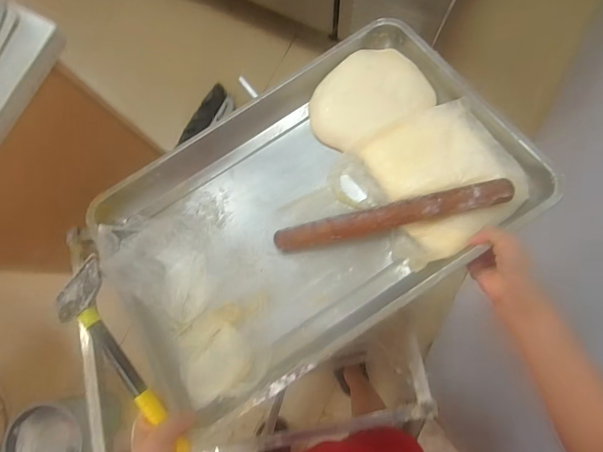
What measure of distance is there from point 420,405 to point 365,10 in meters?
1.142

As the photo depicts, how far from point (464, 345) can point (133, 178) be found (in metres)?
0.973

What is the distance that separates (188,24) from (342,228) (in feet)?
5.201

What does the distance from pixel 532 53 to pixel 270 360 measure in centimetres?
157.4

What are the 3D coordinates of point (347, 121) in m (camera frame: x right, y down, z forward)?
(0.072, -0.164, 0.566)

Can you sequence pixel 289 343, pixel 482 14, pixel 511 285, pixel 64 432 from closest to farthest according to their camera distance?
1. pixel 511 285
2. pixel 289 343
3. pixel 64 432
4. pixel 482 14

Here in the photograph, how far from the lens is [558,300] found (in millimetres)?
862

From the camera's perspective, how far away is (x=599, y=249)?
0.777 metres

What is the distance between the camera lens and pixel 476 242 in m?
0.462

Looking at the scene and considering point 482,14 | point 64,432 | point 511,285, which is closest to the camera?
point 511,285

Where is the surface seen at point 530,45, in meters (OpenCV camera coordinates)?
(0.899, -0.710, 1.421)

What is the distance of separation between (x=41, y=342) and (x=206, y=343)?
1.448 m

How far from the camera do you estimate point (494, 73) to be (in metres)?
1.568

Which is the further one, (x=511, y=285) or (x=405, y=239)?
(x=405, y=239)

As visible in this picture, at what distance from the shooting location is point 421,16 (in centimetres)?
106.1

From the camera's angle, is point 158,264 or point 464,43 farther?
point 464,43

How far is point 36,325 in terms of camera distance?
153.6cm

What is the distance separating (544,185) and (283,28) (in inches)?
54.53

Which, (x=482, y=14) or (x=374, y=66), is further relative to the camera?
(x=482, y=14)

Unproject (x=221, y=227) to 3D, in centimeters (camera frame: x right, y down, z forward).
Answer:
(-12.9, 0.3, 58.0)

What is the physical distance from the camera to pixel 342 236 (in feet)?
1.669

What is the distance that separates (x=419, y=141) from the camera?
1.712ft

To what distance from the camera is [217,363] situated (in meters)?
0.500
